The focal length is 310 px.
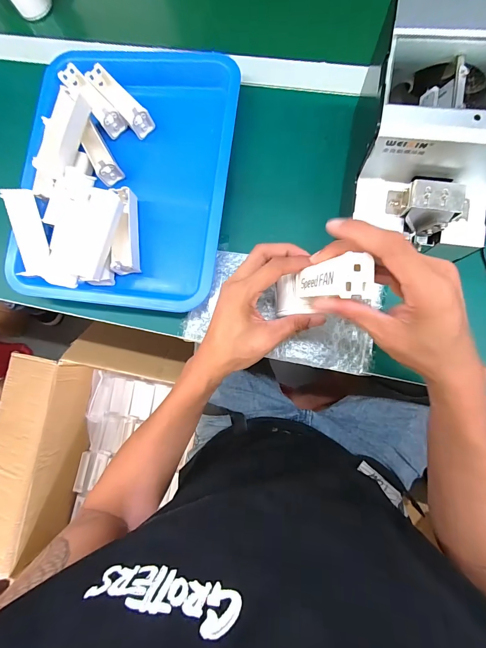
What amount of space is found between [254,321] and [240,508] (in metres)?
0.167

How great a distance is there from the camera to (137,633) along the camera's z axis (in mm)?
164

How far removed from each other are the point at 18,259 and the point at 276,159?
0.364 m

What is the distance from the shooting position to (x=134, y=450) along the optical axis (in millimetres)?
353

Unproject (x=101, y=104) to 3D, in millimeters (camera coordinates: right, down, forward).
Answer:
(-182, -283, 400)

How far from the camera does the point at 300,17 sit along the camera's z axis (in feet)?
1.989

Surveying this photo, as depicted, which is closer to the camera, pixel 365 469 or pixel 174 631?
pixel 174 631

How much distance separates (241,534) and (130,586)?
83 mm

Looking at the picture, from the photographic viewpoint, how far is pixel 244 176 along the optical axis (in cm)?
43.0

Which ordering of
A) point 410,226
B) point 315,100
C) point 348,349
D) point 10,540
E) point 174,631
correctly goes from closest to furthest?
point 174,631 < point 410,226 < point 348,349 < point 315,100 < point 10,540

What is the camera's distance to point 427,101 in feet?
0.912

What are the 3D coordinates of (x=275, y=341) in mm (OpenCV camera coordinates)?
(33, 18, 312)

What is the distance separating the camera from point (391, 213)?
11.82 inches

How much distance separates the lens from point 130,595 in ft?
0.588

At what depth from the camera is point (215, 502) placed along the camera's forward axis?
274 millimetres

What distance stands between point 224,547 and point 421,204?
1.051 ft

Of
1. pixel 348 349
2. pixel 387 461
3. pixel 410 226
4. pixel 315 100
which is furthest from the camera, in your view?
pixel 387 461

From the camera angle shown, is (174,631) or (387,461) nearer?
(174,631)

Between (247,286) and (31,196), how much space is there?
0.312 m

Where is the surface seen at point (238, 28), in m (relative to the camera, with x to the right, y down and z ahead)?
(-0.009, -0.603, 0.633)

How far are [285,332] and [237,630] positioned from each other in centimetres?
21.9

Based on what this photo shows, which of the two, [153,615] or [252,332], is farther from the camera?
[252,332]

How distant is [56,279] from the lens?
37.0 centimetres
